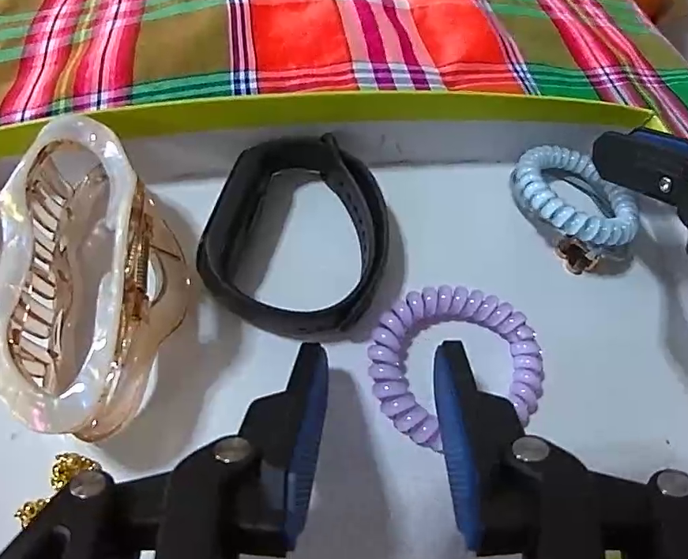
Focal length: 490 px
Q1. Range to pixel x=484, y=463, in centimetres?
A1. Maybe 8.0 centimetres.

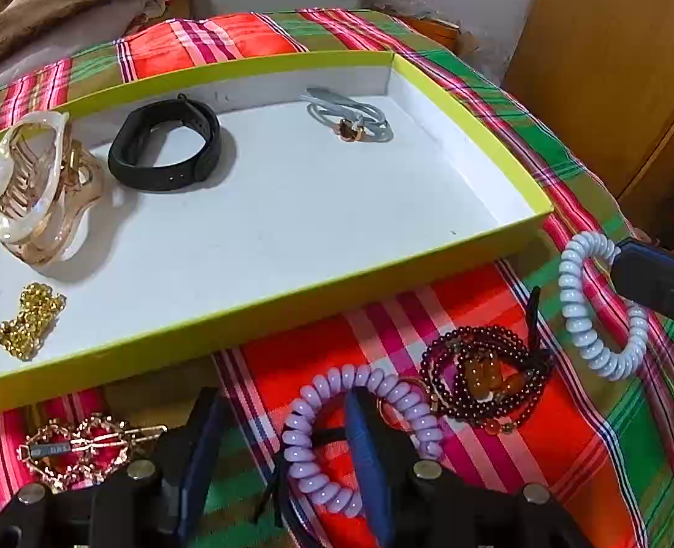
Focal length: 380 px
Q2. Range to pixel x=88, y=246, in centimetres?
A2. Maybe 13.7 centimetres.

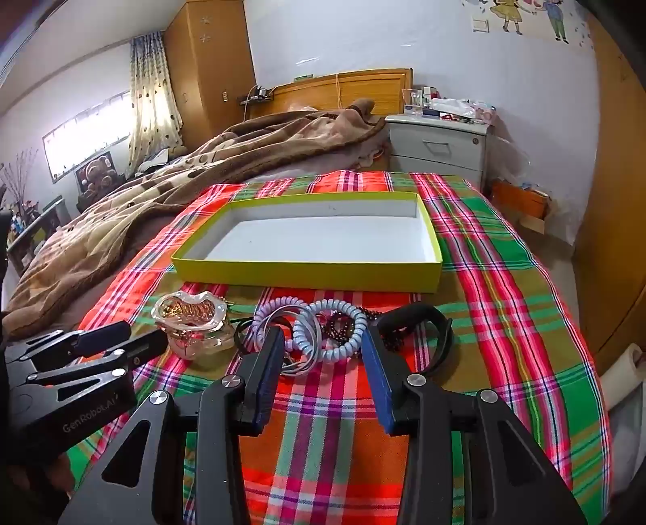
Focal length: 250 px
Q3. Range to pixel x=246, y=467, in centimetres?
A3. Maybe 11.1 centimetres.

